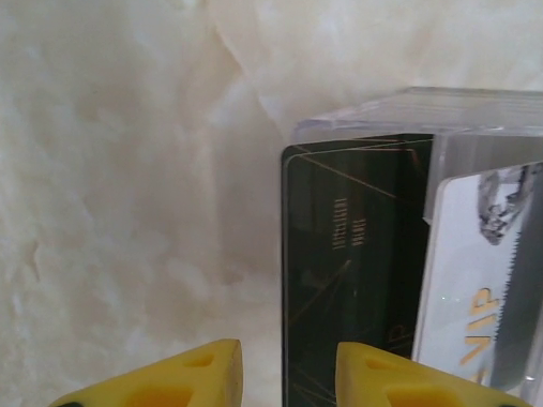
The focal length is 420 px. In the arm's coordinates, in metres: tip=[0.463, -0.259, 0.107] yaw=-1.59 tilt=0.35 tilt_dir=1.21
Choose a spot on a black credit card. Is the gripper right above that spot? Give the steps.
Black credit card: at (352, 269)
Going straight down, the gripper lands at: (316, 309)
Offset right in the picture ≈ 0.007 m
Offset up in the picture ≈ 0.009 m
Picture right, in the arm's axes = (cos(yaw), sin(yaw)) = (cos(-1.59), sin(-1.59)) = (-0.019, -1.000)
Picture up, in the arm's axes = (-sin(yaw), cos(yaw)) = (1.000, -0.019)
Move = offset right * picture right + offset up * picture up = 0.007 * (-0.019, -1.000) + 0.009 * (1.000, -0.019) = (0.009, -0.007) m
Goal = tip + move = (0.463, -0.259) + (0.009, -0.007) = (0.472, -0.266) m
Length of the move = sqrt(0.009^2 + (-0.007)^2) = 0.011 m
Lined up (within 0.02 m)? 0.011 < 0.02, so yes
